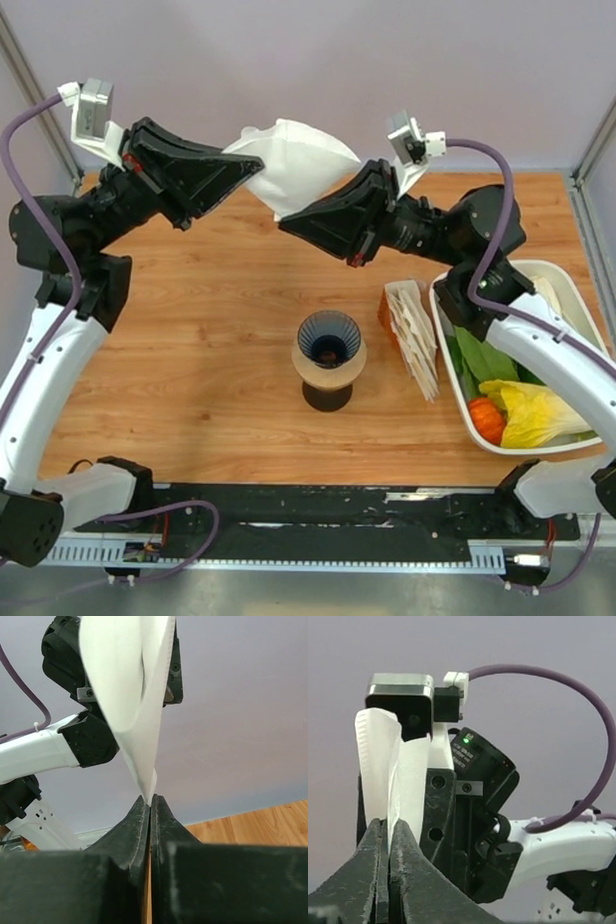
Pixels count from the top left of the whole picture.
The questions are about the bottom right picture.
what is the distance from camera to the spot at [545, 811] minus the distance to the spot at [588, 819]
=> ~32.8 centimeters
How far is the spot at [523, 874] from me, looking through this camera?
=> ~43.3 centimeters
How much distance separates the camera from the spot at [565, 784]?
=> ~86.2 centimeters
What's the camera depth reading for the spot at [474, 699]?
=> ~81.1 centimeters
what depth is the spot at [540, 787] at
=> ~86.3 centimeters
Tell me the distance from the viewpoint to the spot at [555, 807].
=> ~87.5 centimeters
